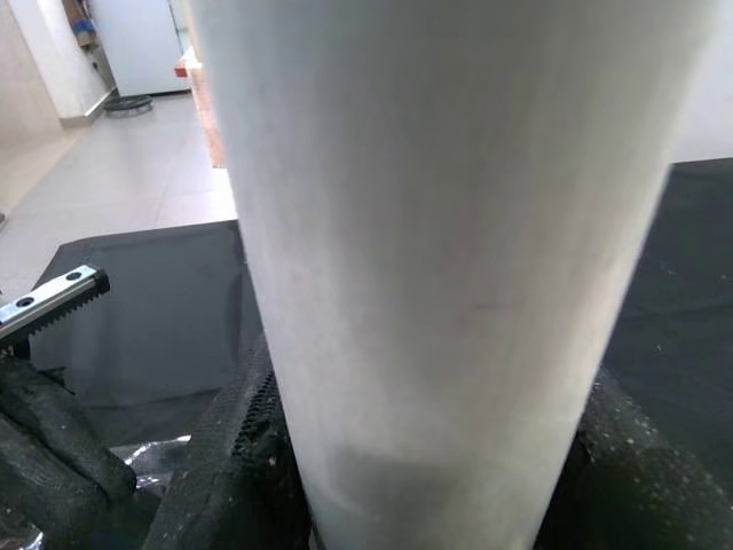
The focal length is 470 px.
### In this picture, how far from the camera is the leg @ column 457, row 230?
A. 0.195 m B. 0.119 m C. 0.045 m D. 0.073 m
C. 0.045 m

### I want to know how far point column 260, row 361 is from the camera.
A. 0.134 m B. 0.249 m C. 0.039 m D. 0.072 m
D. 0.072 m

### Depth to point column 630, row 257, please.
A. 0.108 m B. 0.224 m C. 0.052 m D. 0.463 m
C. 0.052 m

